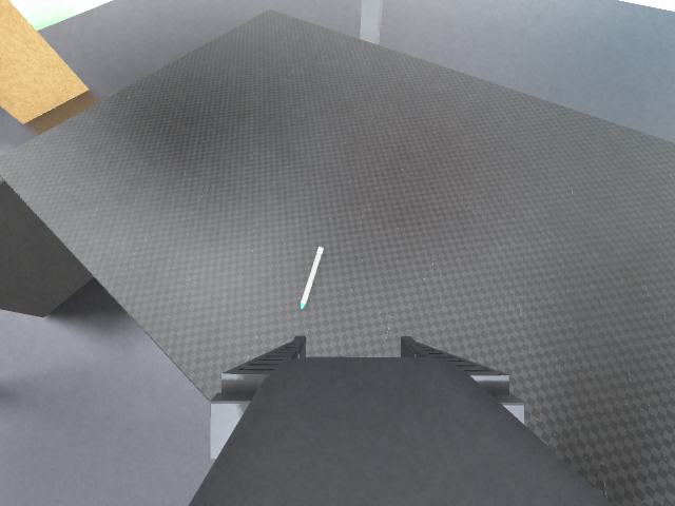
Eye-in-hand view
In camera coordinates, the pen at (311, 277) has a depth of 41.2 centimeters.
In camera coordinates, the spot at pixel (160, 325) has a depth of 39.3 centimeters.
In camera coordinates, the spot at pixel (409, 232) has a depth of 45.6 centimeters.
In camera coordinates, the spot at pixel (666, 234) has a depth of 43.9 centimeters.
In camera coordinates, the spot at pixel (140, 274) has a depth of 43.4 centimeters.
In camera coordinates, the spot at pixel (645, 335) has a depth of 36.5 centimeters.
